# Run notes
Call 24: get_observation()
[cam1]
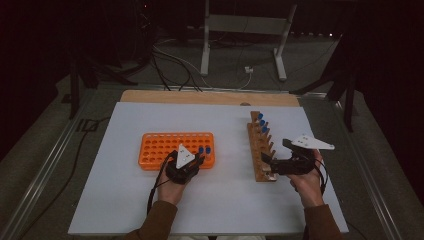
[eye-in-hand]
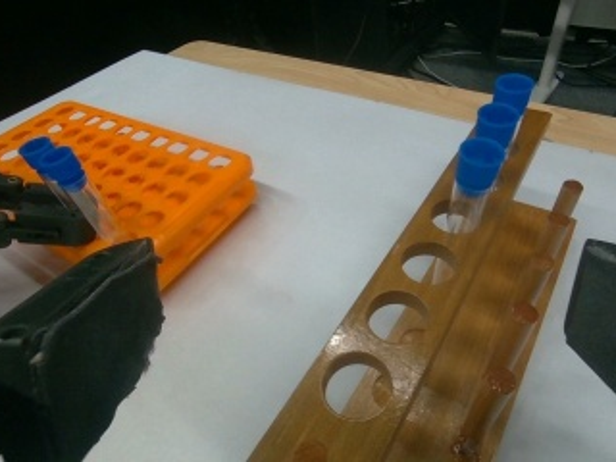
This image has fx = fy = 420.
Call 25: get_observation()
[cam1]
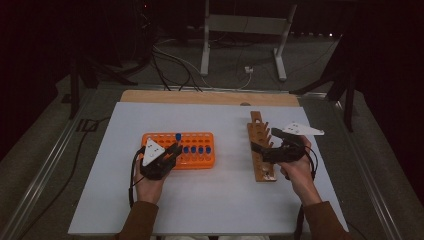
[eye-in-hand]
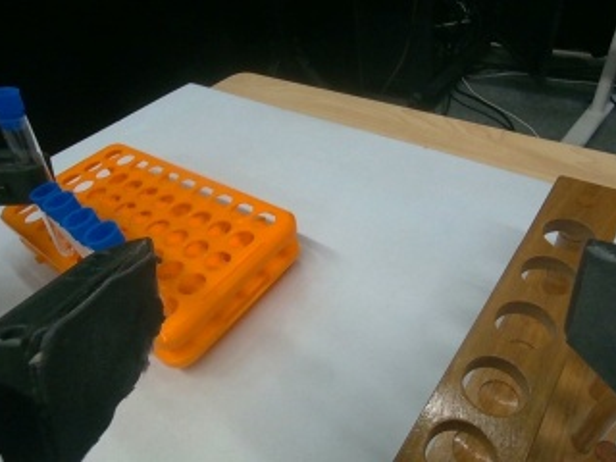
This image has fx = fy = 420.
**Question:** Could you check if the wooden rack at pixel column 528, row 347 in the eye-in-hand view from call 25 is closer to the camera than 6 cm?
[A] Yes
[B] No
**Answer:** [B] No

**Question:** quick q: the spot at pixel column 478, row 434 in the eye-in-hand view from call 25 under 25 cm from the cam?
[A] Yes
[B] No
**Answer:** [A] Yes

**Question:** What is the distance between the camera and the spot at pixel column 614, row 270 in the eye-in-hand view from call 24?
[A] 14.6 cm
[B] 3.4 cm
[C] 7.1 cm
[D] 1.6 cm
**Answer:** [C] 7.1 cm

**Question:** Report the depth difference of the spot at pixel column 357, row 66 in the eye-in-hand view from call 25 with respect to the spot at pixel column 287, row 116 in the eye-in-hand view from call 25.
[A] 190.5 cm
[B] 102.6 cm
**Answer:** [B] 102.6 cm

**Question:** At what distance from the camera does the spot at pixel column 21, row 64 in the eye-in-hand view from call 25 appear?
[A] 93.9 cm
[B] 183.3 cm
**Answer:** [A] 93.9 cm

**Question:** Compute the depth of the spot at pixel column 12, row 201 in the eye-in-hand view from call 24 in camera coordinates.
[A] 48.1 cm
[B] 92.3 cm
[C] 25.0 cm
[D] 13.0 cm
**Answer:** [C] 25.0 cm

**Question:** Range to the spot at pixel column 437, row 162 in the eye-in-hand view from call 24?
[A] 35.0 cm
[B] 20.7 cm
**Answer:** [A] 35.0 cm

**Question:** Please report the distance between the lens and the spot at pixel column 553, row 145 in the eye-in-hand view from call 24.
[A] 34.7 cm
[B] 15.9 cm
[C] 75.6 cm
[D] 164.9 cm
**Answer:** [A] 34.7 cm

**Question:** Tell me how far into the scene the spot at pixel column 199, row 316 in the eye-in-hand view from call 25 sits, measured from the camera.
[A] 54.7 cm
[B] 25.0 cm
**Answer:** [B] 25.0 cm

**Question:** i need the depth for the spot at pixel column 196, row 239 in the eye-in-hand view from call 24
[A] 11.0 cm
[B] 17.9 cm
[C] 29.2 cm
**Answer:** [C] 29.2 cm

